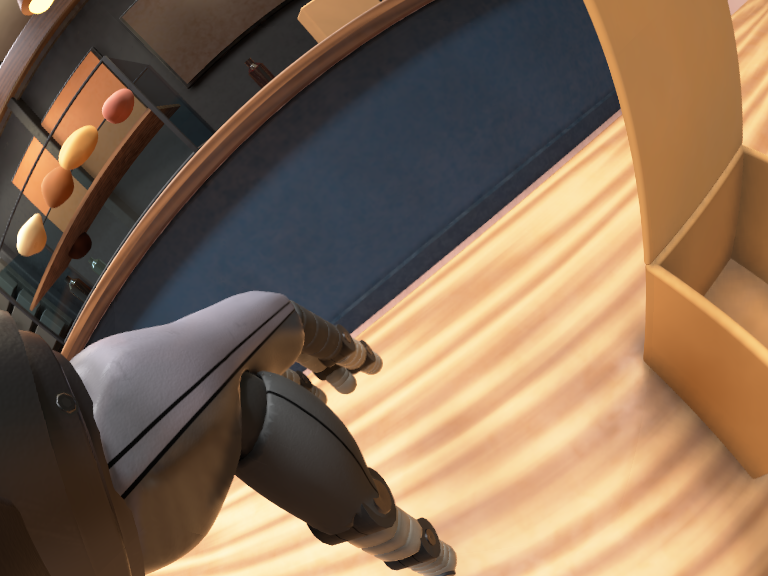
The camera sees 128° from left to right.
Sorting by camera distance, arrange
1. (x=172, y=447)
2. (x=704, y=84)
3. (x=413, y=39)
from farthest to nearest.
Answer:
(x=413, y=39)
(x=704, y=84)
(x=172, y=447)

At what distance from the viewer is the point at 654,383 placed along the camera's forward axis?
0.23m

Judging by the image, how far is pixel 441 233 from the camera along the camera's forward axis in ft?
5.44

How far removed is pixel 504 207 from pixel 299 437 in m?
1.79

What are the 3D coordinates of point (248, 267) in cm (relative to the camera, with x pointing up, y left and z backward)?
(9.2, 60.9, -146.2)

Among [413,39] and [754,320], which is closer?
[754,320]

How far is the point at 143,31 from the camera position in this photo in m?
1.56

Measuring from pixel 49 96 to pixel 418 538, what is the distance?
3.45m

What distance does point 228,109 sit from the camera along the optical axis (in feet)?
7.16

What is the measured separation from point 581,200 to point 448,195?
1.23 m

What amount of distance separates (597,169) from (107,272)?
1628 millimetres

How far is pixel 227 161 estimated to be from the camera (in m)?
1.20

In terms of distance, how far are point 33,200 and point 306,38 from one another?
8.897 feet

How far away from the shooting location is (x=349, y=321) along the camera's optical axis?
1758 millimetres

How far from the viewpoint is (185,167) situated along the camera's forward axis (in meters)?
1.04

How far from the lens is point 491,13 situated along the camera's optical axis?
3.744ft

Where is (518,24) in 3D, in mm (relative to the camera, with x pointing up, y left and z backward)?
(1236, -631, -1193)

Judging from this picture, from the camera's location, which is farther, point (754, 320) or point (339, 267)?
point (339, 267)

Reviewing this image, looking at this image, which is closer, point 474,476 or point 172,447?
point 172,447

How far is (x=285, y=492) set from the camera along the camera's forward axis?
0.224 ft

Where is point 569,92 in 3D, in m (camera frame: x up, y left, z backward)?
(1.050, -0.996, -1.450)

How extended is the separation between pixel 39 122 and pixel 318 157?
2649mm

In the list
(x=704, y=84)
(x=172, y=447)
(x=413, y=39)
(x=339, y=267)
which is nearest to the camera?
(x=172, y=447)
